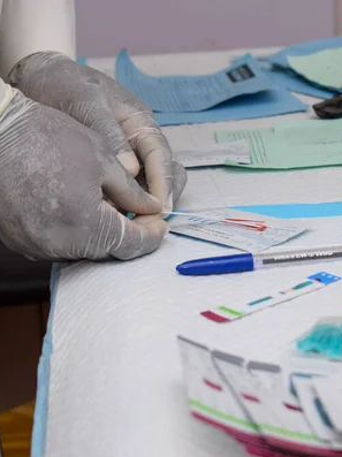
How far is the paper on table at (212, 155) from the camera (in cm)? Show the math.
Edge pixels: (175, 156), (249, 151)
Real size ≈ 5.7 cm
Size in the image = √((249 - 175)² + (156 - 151)²) = 74 px
Focal length ≈ 1670 px
Depth = focal length · real size / size in the image = 1670 · 5.7 / 74 = 128.6 cm
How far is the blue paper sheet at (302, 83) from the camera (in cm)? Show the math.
Edge pixels: (268, 69), (330, 97)
Real size ≈ 6.5 cm
Size in the image = √((330 - 268)² + (97 - 69)²) = 68 px
Depth = focal length · real size / size in the image = 1670 · 6.5 / 68 = 159.6 cm
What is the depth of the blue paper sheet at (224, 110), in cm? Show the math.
Edge pixels: (154, 118), (298, 98)
Real size ≈ 12.5 cm
Size in the image = √((298 - 154)² + (118 - 98)²) = 145 px
Depth = focal length · real size / size in the image = 1670 · 12.5 / 145 = 144.0 cm
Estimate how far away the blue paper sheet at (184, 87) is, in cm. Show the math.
Edge pixels: (115, 78), (271, 85)
Real size ≈ 14.4 cm
Size in the image = √((271 - 115)² + (85 - 78)²) = 156 px
Depth = focal length · real size / size in the image = 1670 · 14.4 / 156 = 154.2 cm
